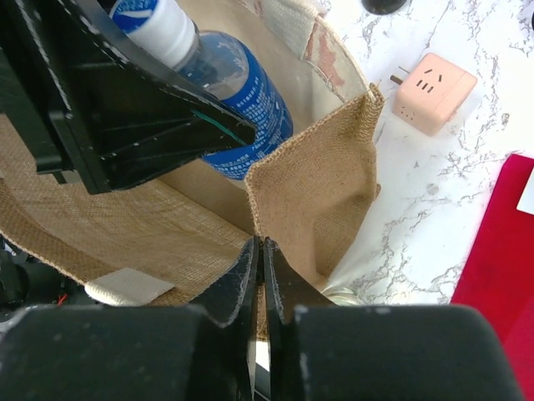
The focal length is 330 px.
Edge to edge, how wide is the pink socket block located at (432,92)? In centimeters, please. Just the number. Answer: 5.8
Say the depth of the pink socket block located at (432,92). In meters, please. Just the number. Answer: 0.322
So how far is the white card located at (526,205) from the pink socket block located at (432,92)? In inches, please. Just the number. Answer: 5.8
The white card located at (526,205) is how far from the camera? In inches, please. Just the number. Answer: 12.8
